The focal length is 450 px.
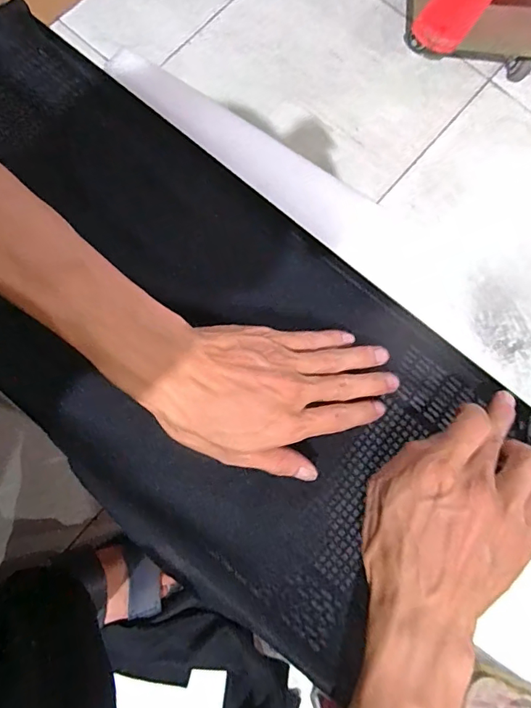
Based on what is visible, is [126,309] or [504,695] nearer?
[126,309]

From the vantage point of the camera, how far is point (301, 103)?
71.2 cm

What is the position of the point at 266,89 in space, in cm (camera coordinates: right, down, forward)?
(-0.9, -41.0, 70.1)

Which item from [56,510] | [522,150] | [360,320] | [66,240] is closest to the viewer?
[66,240]

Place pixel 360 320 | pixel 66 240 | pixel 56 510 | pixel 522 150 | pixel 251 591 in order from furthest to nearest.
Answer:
1. pixel 522 150
2. pixel 56 510
3. pixel 360 320
4. pixel 251 591
5. pixel 66 240

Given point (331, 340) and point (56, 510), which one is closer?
point (331, 340)

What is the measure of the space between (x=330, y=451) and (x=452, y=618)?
0.379ft

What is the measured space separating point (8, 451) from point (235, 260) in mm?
426

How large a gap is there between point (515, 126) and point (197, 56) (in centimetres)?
51.0

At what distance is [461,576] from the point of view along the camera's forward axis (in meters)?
0.274

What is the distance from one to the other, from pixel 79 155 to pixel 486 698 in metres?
0.524

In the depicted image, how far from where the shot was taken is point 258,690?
0.531m

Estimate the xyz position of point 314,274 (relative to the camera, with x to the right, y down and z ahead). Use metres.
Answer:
(0.032, -0.062, 0.358)

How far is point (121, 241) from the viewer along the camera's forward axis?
0.329 m

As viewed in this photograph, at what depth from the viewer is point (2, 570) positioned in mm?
528

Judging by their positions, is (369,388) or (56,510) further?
(56,510)

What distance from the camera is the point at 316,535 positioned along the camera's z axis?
1.074ft

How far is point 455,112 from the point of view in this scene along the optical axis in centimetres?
76.0

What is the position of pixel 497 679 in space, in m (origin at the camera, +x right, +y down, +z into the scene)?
(0.170, 0.250, 0.386)

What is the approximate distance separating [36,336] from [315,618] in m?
0.279

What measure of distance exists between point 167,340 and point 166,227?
12.5 cm

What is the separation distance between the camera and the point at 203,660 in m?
0.544

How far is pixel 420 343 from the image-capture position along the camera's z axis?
367mm
